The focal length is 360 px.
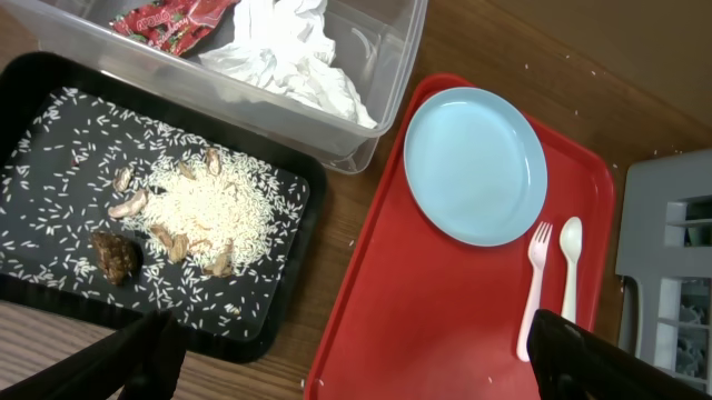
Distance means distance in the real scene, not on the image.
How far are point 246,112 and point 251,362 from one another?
0.732 feet

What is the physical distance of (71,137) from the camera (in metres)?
0.317

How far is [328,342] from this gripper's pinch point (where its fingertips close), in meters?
0.269

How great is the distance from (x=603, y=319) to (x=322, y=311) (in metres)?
0.350

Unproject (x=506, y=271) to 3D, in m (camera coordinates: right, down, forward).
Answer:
(0.172, 0.081, 0.413)

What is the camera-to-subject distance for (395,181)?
15.61 inches

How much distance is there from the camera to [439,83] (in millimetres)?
428

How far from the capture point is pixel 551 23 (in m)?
0.512

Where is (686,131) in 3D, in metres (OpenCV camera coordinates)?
(0.508, -0.107, 0.550)

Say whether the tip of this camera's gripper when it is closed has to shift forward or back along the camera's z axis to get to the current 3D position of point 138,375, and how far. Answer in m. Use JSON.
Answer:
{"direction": "back", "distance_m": 0.017}

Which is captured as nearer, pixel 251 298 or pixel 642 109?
pixel 251 298

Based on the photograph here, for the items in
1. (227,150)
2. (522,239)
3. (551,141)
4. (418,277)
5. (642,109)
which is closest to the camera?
(227,150)

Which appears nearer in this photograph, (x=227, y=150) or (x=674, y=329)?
(x=227, y=150)

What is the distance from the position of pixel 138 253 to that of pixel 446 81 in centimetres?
37.1

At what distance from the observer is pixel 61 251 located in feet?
0.979

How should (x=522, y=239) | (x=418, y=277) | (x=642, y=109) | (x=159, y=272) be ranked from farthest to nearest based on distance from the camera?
1. (x=642, y=109)
2. (x=522, y=239)
3. (x=418, y=277)
4. (x=159, y=272)

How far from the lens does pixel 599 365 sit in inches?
2.67

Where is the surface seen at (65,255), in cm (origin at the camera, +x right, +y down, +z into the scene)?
(-24.4, 4.5, 29.9)

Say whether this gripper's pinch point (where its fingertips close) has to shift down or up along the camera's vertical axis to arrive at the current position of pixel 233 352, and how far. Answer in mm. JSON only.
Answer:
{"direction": "down", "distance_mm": 97}

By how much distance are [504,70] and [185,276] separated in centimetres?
44.7

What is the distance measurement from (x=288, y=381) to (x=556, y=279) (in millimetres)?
325

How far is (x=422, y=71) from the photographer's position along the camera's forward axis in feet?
1.427

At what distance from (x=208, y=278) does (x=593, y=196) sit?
0.472 m

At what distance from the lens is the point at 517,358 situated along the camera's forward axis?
0.397 metres

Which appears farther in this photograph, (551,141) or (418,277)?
(551,141)

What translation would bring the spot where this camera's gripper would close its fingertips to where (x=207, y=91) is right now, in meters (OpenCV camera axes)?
(-0.117, -0.120, 0.189)

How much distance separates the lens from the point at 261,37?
0.361m
